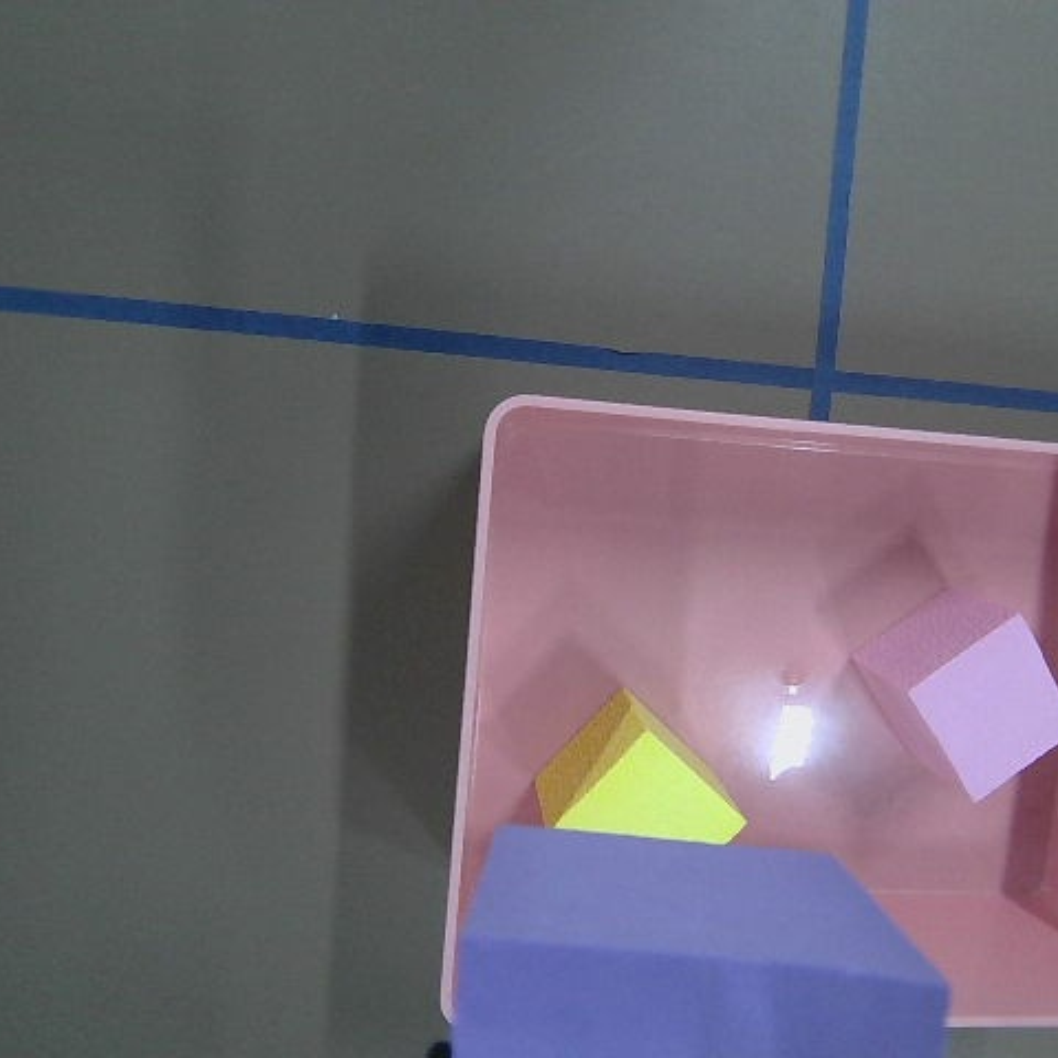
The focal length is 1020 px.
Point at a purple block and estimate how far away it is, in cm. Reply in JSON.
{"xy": [611, 946], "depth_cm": 12.5}
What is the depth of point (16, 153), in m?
0.421
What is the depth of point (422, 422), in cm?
46.0
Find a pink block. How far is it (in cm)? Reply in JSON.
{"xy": [959, 677], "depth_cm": 44.7}
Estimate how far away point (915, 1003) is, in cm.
12.4
